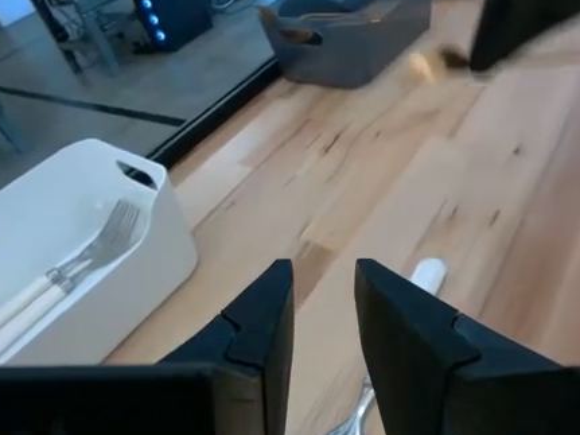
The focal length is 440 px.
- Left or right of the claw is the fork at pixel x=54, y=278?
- Left
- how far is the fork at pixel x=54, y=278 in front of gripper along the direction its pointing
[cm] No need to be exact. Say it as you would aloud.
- Twenty-two centimetres
